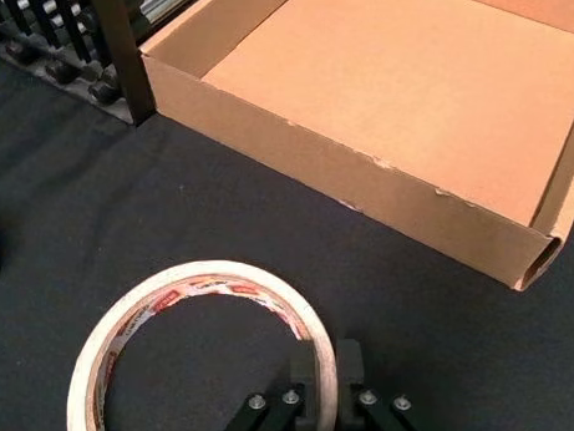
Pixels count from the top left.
The image puts the spot at (28, 116) at a depth of 26cm.
In camera coordinates, the spot at (90, 0) has a depth of 20cm.
The depth at the spot at (151, 183) is 23cm.
The depth at the spot at (87, 196) is 23cm.
